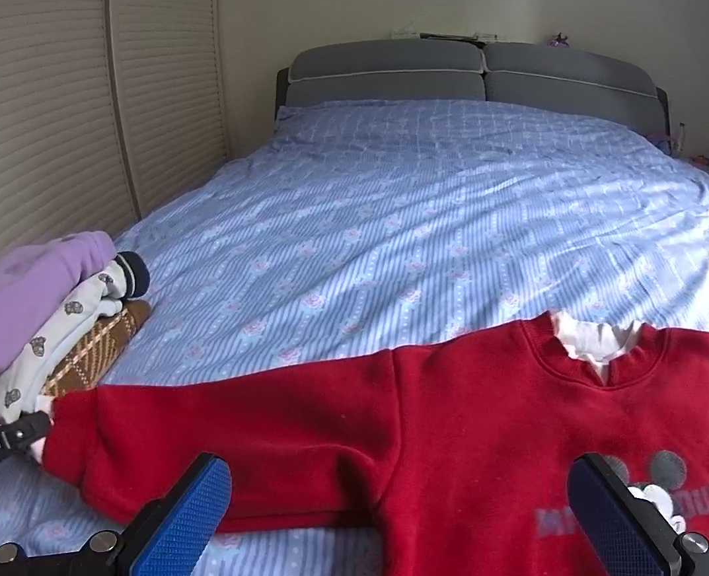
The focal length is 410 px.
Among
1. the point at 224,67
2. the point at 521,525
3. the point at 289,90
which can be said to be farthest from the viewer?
the point at 224,67

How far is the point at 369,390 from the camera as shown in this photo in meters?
0.297

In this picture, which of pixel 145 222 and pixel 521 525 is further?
pixel 145 222

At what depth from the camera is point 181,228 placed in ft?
2.309

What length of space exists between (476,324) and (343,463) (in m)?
0.199

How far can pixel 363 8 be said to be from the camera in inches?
69.00

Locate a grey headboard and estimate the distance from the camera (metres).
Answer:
(472, 71), 1.600 metres

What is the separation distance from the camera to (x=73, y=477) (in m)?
0.238

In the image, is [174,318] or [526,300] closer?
[526,300]

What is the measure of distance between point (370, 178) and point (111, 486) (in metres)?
0.719

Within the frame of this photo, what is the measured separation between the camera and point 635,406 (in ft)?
0.843

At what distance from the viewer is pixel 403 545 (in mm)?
192

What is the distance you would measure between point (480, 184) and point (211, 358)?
57.7 cm

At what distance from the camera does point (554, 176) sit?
2.561 ft

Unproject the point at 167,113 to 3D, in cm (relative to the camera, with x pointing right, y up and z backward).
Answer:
(-86.6, 81.2, -160.3)

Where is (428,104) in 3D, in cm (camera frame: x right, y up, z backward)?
(27.2, 72.9, -147.2)

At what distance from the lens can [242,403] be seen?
306 mm

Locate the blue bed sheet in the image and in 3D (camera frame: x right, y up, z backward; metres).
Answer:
(427, 222), at (0.104, 0.096, -0.584)

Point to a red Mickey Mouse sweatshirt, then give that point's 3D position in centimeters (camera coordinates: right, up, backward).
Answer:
(460, 428), at (7.4, -9.8, -26.7)

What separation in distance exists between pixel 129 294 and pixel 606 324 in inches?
20.00
